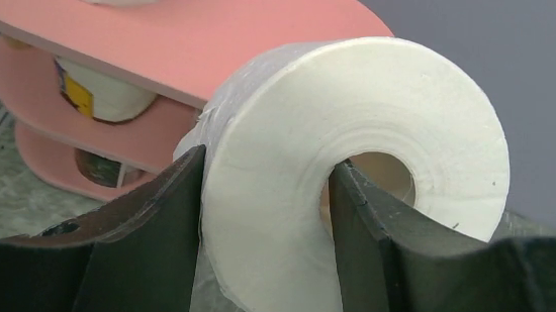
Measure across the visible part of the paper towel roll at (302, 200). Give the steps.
Actual size ≈ 10.5 cm
Edge pixels: (214, 268), (466, 76)
Size in pixels = √((466 − 214)² + (268 − 76)²) = 317 px
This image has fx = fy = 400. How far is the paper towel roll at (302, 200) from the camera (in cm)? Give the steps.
Depth = focal length × actual size / size in pixels = 400 × 10.5 / 317 = 13.2 cm
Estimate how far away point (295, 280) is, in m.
0.132
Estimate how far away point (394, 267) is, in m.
0.058
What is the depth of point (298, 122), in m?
0.123
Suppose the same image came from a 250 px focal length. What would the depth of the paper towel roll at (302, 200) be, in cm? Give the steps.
Depth = focal length × actual size / size in pixels = 250 × 10.5 / 317 = 8.3 cm
